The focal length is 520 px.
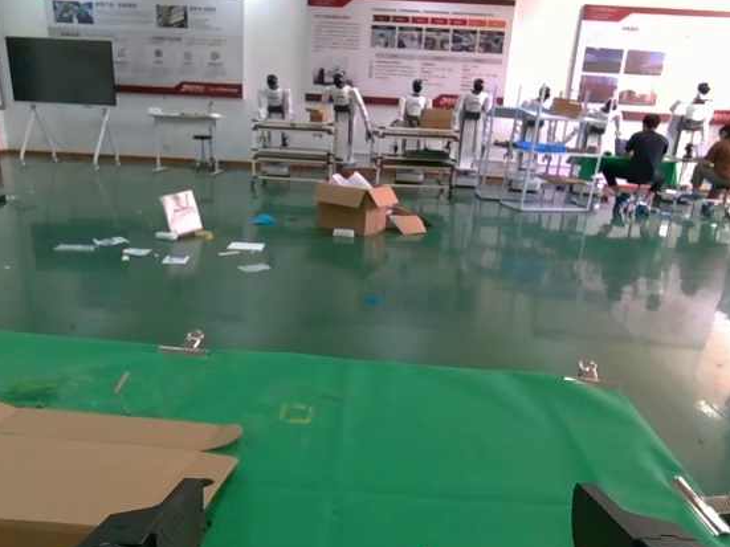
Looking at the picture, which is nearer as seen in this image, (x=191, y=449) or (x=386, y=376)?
(x=191, y=449)

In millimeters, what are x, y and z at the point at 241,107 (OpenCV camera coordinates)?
(-1795, -2411, 7507)

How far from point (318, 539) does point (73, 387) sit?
398 mm

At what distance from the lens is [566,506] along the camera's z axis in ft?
1.659

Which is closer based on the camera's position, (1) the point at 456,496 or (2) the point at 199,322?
(1) the point at 456,496

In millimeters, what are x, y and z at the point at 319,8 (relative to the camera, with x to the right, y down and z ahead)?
(-624, -3658, 7107)

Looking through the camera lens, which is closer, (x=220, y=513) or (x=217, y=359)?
(x=220, y=513)

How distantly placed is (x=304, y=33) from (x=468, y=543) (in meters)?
7.703

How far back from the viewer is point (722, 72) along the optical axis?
654.2cm

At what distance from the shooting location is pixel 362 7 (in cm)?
706.1

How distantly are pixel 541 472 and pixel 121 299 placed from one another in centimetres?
280.1

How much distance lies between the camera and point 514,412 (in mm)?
663

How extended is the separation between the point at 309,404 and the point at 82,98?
8.134 metres

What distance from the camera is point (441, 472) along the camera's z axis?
0.545 m

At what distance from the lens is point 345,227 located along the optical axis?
4471 millimetres

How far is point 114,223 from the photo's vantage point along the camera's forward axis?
447.5cm

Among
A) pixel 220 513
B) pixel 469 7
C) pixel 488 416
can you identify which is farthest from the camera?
pixel 469 7

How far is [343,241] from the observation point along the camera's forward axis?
448.4cm

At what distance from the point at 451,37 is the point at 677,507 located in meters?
7.374

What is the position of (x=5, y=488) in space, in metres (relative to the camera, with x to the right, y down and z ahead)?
(-0.305, 0.182, 0.431)

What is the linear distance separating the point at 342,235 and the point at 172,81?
180.87 inches

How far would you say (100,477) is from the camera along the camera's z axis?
0.467 m

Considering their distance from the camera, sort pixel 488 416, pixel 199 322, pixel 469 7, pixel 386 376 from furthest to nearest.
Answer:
pixel 469 7, pixel 199 322, pixel 386 376, pixel 488 416
